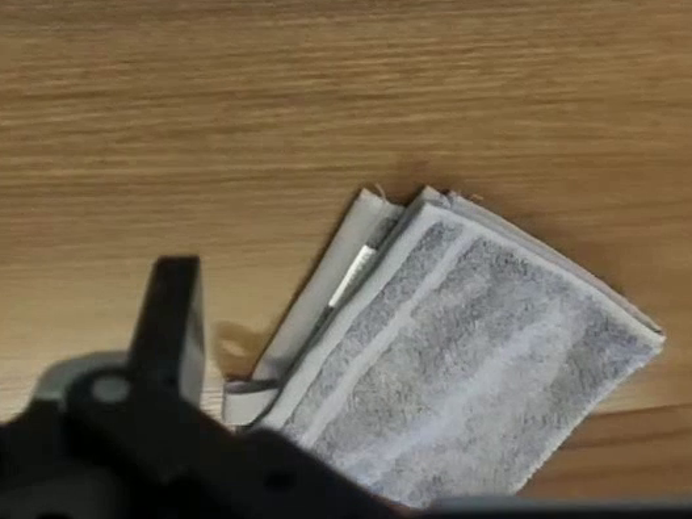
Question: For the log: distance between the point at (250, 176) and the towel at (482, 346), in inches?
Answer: About 6.9 in.

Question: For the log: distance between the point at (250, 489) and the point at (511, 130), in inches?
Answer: About 17.1 in.

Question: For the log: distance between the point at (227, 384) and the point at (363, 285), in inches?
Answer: About 3.9 in.

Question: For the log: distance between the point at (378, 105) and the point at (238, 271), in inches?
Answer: About 4.6 in.

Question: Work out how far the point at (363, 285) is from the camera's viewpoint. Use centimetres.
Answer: About 52.6 cm.

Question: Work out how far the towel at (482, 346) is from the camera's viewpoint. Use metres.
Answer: About 0.565 m.

